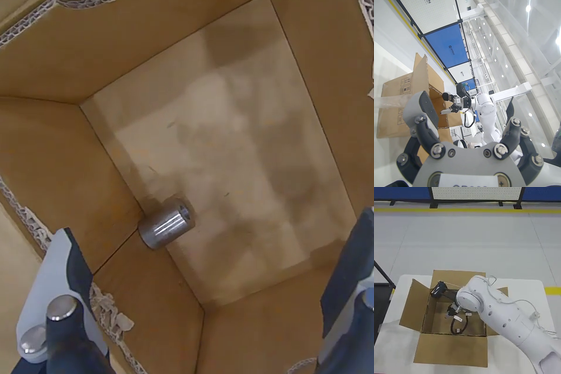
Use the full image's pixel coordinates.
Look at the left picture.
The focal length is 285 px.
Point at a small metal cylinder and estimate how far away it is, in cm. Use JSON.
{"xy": [167, 228], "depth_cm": 30.1}
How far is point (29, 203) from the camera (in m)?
0.187
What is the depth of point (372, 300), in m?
0.077
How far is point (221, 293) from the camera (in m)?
0.356
